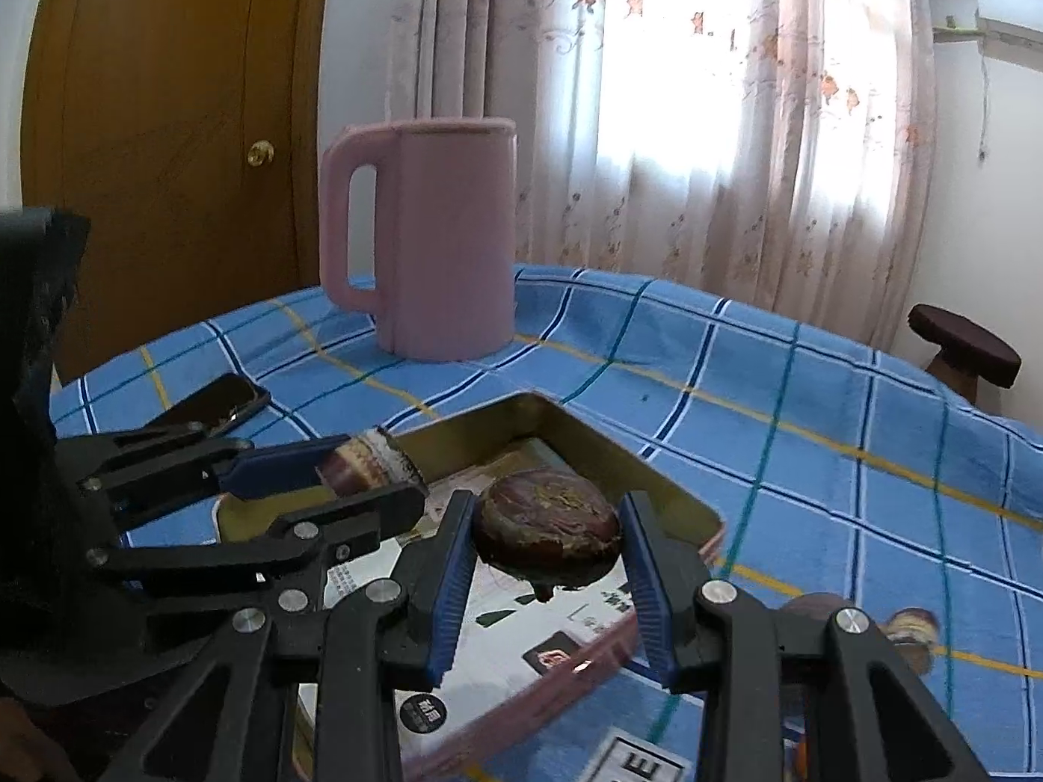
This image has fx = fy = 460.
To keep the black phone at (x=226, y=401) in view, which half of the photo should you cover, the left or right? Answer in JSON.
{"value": "right"}

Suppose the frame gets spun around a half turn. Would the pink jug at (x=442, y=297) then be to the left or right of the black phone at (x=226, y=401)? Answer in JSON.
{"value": "left"}

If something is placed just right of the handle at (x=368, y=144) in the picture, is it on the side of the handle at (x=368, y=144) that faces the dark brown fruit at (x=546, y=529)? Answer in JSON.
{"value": "yes"}

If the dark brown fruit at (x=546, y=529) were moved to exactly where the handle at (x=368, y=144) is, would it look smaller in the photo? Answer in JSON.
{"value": "yes"}

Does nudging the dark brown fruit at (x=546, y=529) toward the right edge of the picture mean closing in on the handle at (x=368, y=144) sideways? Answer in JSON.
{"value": "no"}

